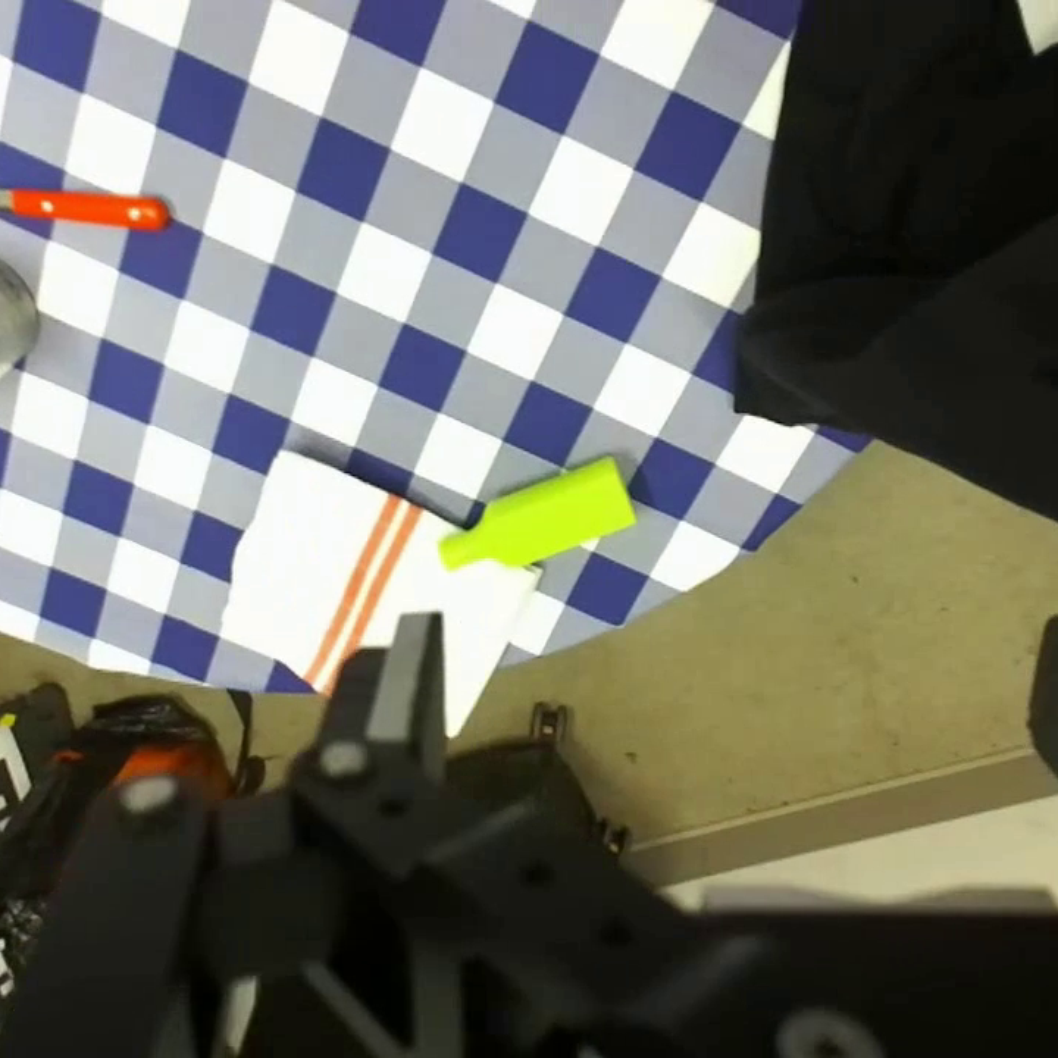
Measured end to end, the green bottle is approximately 120 millimetres.
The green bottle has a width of 43 millimetres.
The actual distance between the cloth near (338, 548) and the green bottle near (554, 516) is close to 139 millimetres.
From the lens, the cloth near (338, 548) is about 668 millimetres away.
